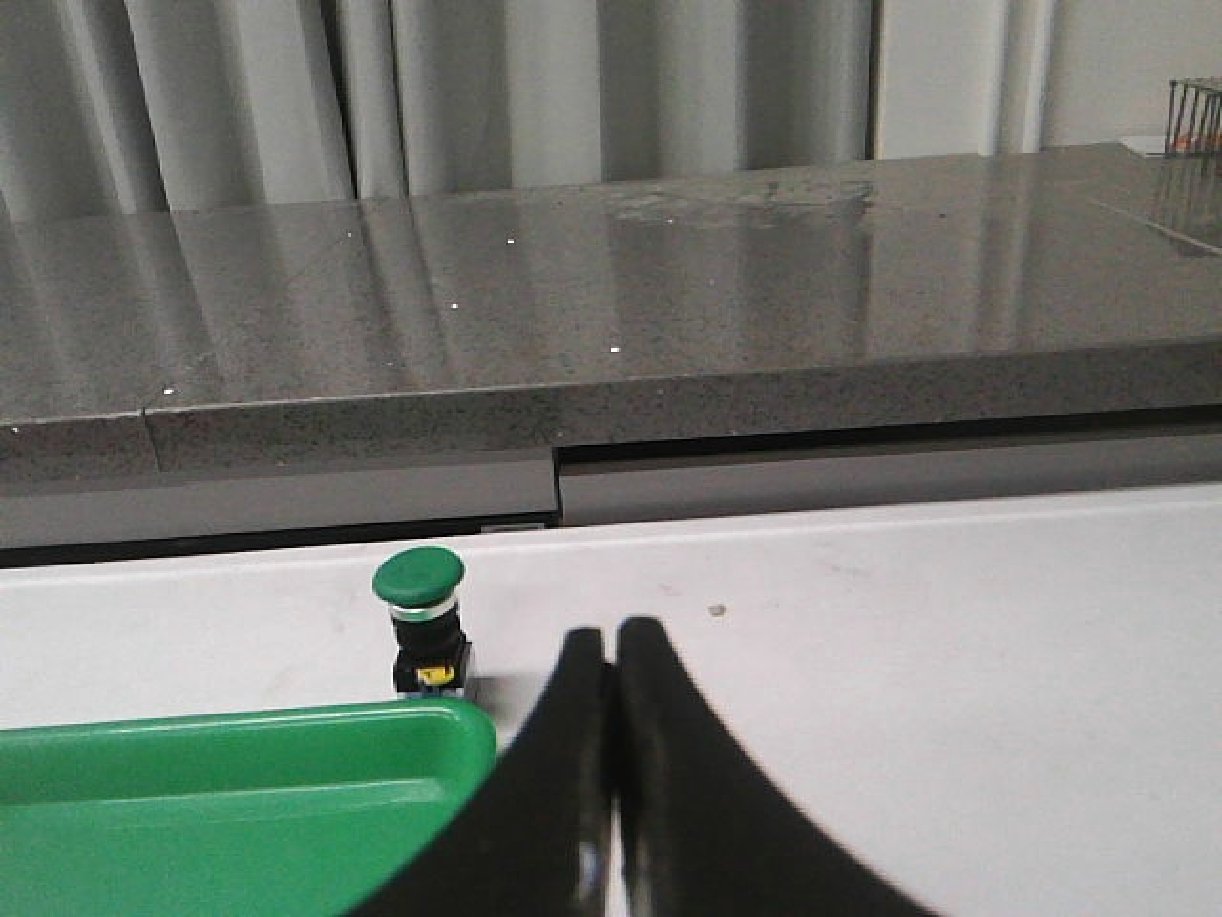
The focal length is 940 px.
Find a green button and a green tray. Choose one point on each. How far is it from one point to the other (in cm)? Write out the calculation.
Green button: at (417, 577), depth ≈ 39.7 cm
Green tray: at (281, 810), depth ≈ 39.0 cm
Difference in the image plane ≈ 10.9 cm
Depth difference = 39.7 - 39.0 = 0.7 cm
Distance = sqrt(difference in the image plane^2 + depth difference^2) = sqrt(10.9^2 + 0.7^2) = 10.9 cm
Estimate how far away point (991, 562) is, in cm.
51.5
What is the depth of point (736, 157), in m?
1.096
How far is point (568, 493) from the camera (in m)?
0.576
